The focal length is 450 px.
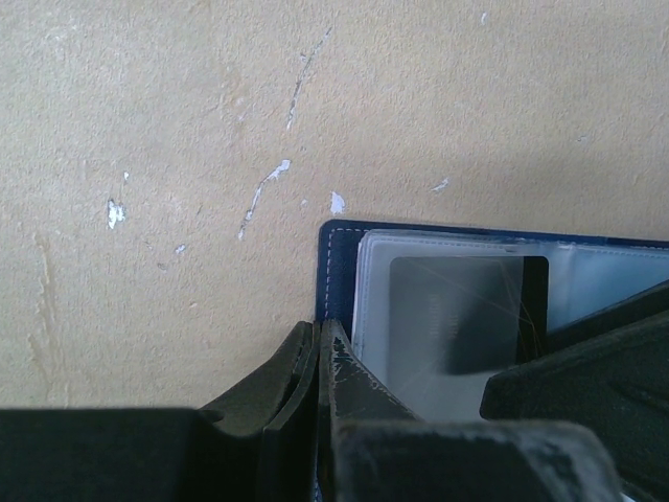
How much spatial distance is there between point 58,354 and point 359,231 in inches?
4.14

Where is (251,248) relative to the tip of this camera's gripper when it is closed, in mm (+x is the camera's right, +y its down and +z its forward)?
(-23, -27, 1)

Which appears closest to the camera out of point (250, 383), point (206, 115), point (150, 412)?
point (150, 412)

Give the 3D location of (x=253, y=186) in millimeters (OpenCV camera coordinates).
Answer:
(-26, -21, 148)

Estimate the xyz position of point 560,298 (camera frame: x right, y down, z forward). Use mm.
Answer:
(80, 17, 156)

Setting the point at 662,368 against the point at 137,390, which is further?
the point at 137,390

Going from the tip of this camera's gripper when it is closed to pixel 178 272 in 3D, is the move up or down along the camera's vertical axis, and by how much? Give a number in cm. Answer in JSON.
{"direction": "up", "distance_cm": 1.9}

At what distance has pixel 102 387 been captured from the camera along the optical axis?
0.482 feet

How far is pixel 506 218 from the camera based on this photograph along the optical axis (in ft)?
0.520

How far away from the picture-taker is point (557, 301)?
15.6 centimetres

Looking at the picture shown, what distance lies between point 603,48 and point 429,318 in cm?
11.5

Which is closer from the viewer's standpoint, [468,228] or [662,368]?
[662,368]

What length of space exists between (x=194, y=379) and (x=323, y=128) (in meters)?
0.094

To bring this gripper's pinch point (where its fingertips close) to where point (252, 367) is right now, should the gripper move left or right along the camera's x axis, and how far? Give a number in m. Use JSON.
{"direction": "left", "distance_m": 0.023}

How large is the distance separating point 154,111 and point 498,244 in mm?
122

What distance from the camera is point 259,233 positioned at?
149 millimetres

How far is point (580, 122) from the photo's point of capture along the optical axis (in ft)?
0.522

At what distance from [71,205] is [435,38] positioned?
0.130 meters

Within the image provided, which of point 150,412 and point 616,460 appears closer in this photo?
point 150,412

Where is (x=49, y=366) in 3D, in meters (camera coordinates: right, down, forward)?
(-0.091, 0.037, 0.145)

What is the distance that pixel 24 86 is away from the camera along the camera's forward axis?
0.452 ft

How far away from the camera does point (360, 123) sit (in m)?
0.150

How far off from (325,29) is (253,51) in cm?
2.5

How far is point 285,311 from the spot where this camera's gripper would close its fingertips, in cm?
1.4

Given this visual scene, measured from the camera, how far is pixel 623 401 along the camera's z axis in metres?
0.107

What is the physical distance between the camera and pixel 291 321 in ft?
0.500

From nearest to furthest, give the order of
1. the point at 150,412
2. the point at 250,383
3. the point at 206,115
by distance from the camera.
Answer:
the point at 150,412, the point at 250,383, the point at 206,115
